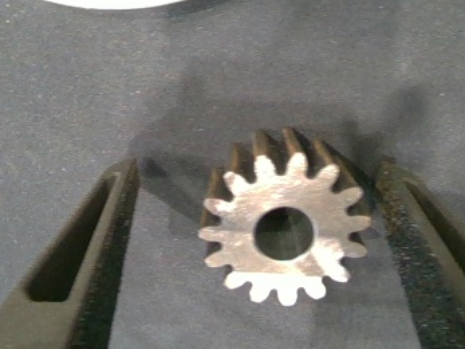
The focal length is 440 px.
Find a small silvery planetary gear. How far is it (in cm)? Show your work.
Pixel: (298, 243)
Edge pixels: (203, 206), (366, 227)
Size in the image = sqrt((366 - 203)^2 + (227 - 206)^2) = 164 px
True size: about 3.9 cm
Depth = focal length * true size / size in the image = 440 * 3.9 / 164 = 10.5 cm
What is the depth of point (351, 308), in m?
0.145
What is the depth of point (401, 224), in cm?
10.3
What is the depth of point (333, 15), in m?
0.112
